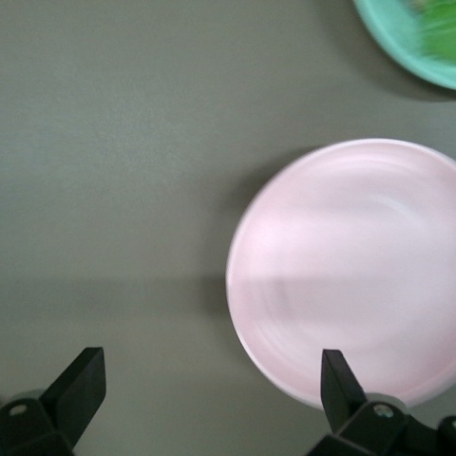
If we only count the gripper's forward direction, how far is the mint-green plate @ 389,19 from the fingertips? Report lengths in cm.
8.8 centimetres.
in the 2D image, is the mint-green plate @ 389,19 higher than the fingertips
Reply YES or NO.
YES.
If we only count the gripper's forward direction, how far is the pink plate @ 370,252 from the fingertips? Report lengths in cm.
11.4 centimetres.
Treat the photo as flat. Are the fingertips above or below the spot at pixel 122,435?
Above.
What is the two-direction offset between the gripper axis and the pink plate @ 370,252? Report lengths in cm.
11.1 centimetres right, 3.7 centimetres up.
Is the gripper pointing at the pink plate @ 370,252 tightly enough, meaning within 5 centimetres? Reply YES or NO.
NO.
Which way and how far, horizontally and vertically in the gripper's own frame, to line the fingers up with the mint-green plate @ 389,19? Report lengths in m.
0.109 metres right, 0.192 metres up.
